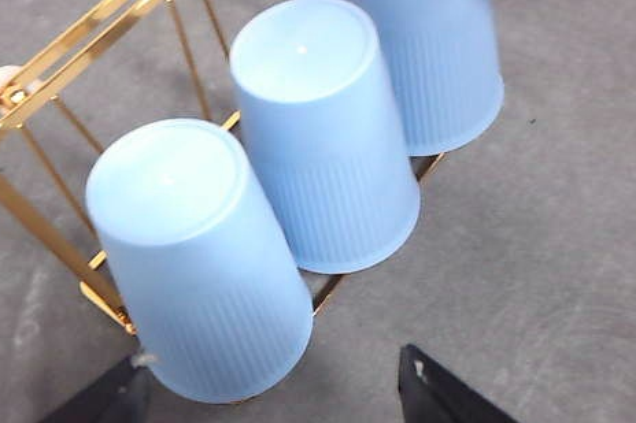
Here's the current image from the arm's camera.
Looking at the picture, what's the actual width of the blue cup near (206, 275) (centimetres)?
About 6.3 centimetres.
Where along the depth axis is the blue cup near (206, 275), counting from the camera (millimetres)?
About 211 millimetres.
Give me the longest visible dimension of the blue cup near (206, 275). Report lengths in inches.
About 4.5 inches.
